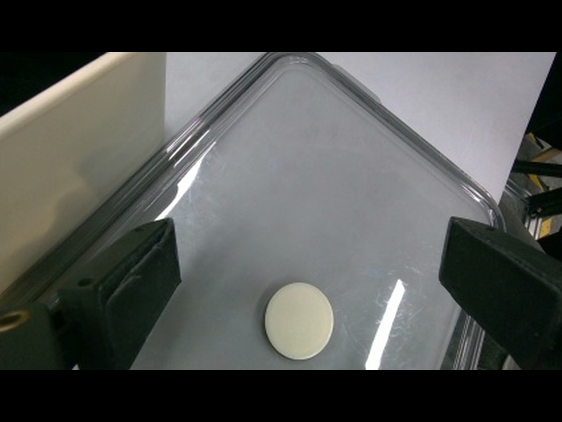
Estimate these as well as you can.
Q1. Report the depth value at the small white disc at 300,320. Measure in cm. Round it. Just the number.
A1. 14

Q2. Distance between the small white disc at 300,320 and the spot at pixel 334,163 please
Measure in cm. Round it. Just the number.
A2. 9

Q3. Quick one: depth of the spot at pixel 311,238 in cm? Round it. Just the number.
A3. 16

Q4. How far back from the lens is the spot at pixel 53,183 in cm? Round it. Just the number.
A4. 9

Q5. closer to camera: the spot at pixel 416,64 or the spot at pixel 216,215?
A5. spot at pixel 216,215

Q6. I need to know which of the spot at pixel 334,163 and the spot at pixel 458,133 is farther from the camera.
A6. spot at pixel 458,133

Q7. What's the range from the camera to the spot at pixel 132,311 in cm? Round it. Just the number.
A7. 7

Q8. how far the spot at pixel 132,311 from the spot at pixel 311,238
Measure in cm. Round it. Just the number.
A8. 10

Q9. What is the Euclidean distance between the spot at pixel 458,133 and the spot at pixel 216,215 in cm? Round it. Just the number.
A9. 20

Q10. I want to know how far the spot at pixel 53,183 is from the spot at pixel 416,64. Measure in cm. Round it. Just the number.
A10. 26

